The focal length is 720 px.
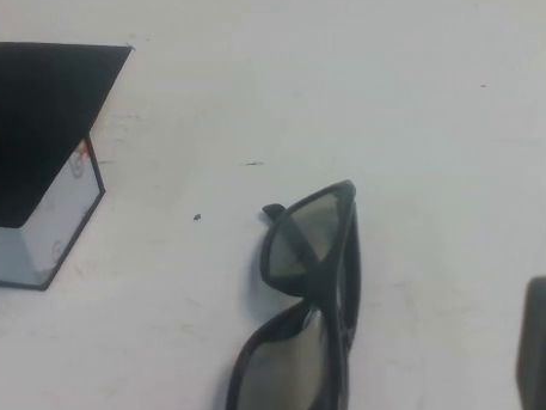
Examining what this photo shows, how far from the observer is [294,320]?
277 millimetres

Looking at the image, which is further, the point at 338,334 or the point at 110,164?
the point at 110,164

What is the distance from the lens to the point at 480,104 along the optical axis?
40.8cm

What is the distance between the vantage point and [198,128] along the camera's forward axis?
0.406 metres

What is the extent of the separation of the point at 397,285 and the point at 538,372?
19.8cm

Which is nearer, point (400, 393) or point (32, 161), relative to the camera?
point (400, 393)

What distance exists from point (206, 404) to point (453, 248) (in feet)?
0.429

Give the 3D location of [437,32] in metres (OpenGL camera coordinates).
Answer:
(0.110, 0.115, -0.476)

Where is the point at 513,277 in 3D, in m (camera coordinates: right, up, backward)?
(0.103, -0.031, -0.307)

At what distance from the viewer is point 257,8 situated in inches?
20.34

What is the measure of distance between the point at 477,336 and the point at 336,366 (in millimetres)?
63

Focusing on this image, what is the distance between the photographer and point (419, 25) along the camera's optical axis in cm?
48.5

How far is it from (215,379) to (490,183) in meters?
0.170

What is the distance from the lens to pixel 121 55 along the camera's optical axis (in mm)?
382

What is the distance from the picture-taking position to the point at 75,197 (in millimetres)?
338

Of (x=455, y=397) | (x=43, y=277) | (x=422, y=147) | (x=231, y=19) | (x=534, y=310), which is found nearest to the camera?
(x=534, y=310)

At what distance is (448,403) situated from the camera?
263 millimetres

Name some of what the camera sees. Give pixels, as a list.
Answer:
- glasses [306,237]
